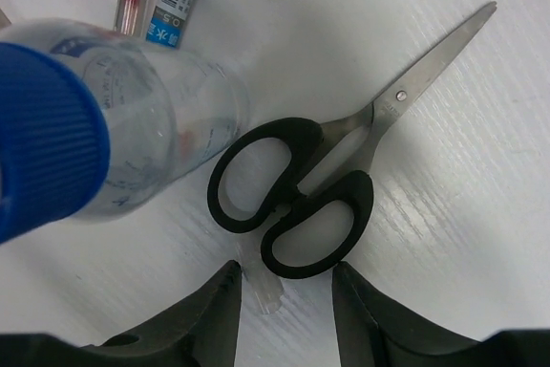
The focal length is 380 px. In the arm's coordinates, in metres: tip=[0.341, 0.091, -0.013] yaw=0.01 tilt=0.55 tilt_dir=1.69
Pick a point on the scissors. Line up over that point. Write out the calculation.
Scissors: at (349, 149)
Where the gripper would land: (286, 272)
Error right in the image ~ 0.023 m
Error up in the image ~ 0.048 m
Image right, in the arm's axes = (cos(yaw), sin(yaw)) = (cos(0.01), sin(0.01)) = (1.000, 0.010)
Image up, in the arm's axes = (-sin(yaw), cos(yaw)) = (-0.010, 1.000)
Move = error right * image right + error up * image up = 0.023 * (1.000, 0.010) + 0.048 * (-0.010, 1.000) = (0.023, 0.048) m
Goal = tip + move = (0.341, 0.091) + (0.023, 0.048) = (0.364, 0.139) m
Distance to move = sqrt(0.023**2 + 0.048**2) = 0.053 m
Lined up before moving (within 0.02 m)? 0.053 >= 0.02, so no
